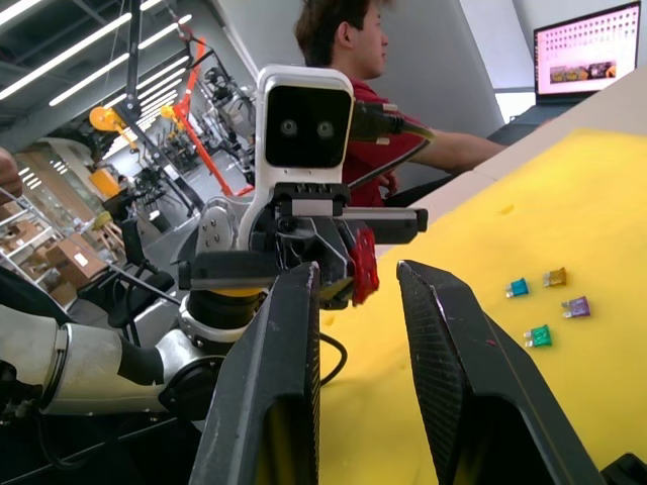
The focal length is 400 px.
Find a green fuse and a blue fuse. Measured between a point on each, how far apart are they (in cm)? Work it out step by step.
Green fuse: pixel (538, 337), depth: about 29.9 cm
Blue fuse: pixel (518, 288), depth: about 35.1 cm
Offset in the image plane: about 3.3 cm
Depth offset = 35.1 - 29.9 = 5.2 cm
Distance = sqrt(offset in the image plane^2 + depth offset^2) = sqrt(3.3^2 + 5.2^2) = 6.2 cm
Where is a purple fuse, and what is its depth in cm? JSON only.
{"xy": [578, 307], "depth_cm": 30.1}
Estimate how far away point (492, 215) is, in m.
0.468
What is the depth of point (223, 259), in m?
0.170
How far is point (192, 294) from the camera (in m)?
0.313
